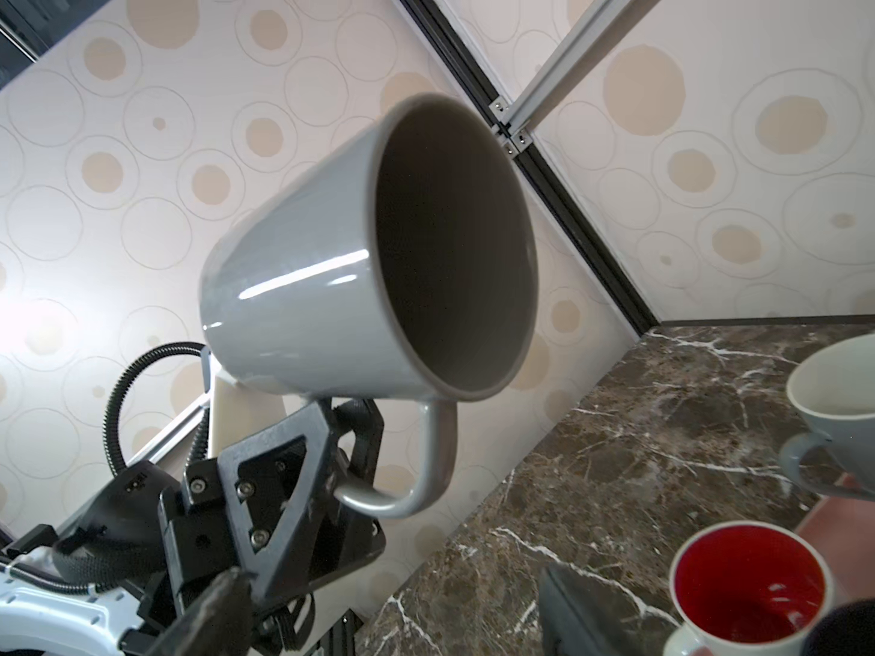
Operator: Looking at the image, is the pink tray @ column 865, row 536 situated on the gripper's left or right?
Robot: right
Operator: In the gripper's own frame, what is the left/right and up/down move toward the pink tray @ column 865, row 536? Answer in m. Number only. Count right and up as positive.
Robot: [0.346, -0.155]
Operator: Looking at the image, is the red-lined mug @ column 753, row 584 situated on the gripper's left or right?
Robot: right
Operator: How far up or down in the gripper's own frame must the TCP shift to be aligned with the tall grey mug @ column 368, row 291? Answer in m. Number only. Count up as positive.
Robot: 0.058
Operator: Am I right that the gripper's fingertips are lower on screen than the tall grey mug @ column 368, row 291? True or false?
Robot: True.
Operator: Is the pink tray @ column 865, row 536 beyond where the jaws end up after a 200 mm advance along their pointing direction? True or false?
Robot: False.
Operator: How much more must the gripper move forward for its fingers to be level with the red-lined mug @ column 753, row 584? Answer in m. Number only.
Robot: 0.121
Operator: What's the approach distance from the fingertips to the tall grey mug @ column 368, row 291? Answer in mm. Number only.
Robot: 28
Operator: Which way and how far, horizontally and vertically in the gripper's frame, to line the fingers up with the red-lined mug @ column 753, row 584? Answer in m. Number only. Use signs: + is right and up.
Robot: [0.254, -0.173]
